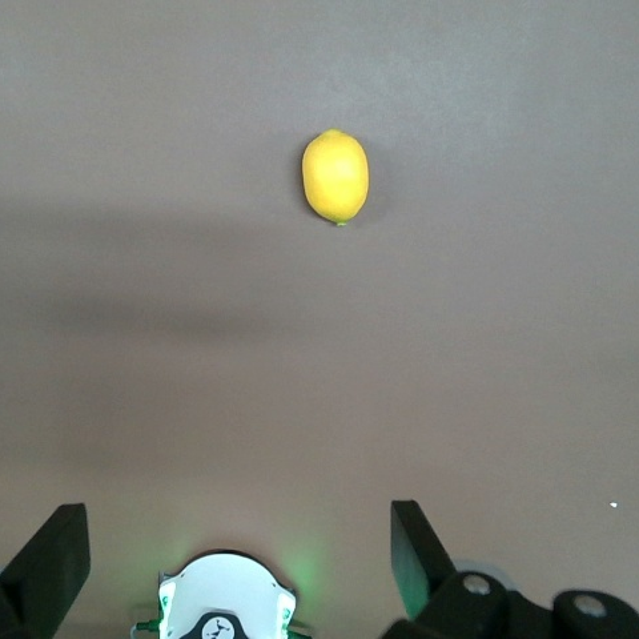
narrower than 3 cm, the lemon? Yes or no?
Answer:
No
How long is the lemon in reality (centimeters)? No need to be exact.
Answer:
9
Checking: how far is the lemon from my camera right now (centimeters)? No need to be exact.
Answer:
48
